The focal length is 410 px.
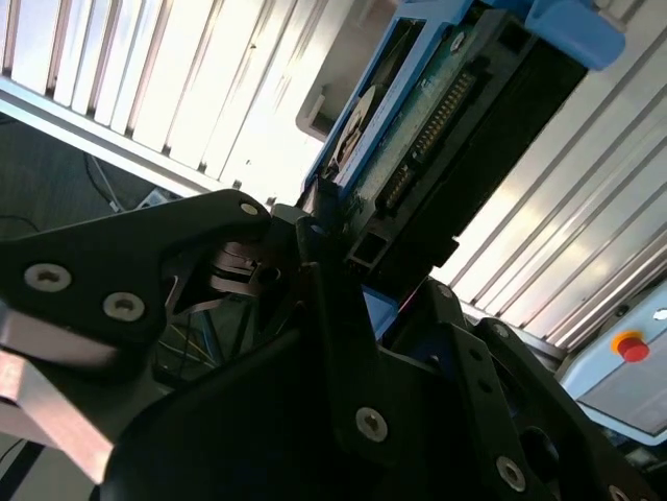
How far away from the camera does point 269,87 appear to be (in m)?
0.396

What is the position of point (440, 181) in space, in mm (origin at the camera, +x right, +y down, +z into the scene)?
(28, -17, 105)

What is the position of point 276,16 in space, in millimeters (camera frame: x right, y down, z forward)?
(-49, -205, 364)

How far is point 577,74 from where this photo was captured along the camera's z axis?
91 mm

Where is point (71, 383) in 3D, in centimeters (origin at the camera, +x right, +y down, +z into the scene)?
(-4.2, 2.2, 6.5)

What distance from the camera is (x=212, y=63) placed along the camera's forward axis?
385 millimetres

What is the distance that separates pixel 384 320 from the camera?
12.4cm

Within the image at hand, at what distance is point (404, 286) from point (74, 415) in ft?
0.281

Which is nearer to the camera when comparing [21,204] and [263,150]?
[263,150]

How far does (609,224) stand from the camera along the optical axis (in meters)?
0.459

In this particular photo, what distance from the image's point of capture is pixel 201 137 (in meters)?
0.422

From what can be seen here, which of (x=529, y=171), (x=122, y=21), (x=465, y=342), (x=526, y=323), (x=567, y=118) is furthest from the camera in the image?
(x=526, y=323)

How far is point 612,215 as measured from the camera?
453 millimetres

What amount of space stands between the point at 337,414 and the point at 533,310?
0.524 metres

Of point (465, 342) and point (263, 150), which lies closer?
point (465, 342)

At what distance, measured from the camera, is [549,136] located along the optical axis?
1.349ft

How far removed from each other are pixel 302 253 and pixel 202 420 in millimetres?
53

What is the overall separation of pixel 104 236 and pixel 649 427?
0.740 meters

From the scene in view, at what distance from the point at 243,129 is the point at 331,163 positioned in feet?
0.834

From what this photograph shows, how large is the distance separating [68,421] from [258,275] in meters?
0.059

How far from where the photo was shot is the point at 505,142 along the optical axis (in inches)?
3.90

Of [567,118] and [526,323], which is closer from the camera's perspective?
[567,118]

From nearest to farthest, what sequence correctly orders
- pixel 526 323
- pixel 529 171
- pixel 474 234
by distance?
1. pixel 529 171
2. pixel 474 234
3. pixel 526 323
